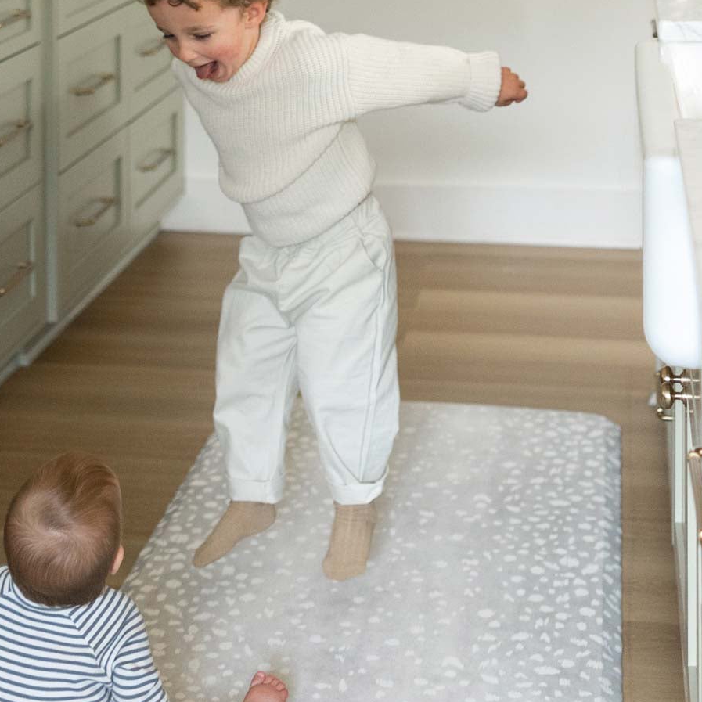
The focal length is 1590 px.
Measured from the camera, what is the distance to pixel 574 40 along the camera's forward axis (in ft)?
14.3

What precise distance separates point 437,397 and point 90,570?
168cm

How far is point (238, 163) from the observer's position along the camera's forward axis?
7.65ft

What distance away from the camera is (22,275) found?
10.4 ft

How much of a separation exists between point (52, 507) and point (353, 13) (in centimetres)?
298

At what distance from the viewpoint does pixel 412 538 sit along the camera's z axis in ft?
8.52

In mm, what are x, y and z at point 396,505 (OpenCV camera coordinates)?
(77, 265, 2723)

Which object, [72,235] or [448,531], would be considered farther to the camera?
[72,235]

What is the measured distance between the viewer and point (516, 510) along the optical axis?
272 centimetres

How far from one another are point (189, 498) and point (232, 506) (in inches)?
10.2

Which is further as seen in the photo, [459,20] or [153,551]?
[459,20]

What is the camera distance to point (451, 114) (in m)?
4.47

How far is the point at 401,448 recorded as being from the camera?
2979mm

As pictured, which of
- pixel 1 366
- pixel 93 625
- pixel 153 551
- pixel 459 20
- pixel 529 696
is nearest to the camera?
pixel 93 625

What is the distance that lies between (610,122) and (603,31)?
25cm

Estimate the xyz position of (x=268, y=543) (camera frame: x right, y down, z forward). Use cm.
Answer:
(-13, 31, 257)

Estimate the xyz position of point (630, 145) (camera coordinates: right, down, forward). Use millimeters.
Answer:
(765, -564, 4428)

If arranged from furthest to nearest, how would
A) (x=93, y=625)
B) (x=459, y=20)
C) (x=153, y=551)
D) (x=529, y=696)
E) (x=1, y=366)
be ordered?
(x=459, y=20) > (x=1, y=366) > (x=153, y=551) > (x=529, y=696) > (x=93, y=625)

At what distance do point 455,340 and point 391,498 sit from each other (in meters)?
0.94

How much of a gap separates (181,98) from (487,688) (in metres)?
2.64

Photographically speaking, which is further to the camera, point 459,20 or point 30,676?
point 459,20

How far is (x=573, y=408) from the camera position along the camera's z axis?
324cm

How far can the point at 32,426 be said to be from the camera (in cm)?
306
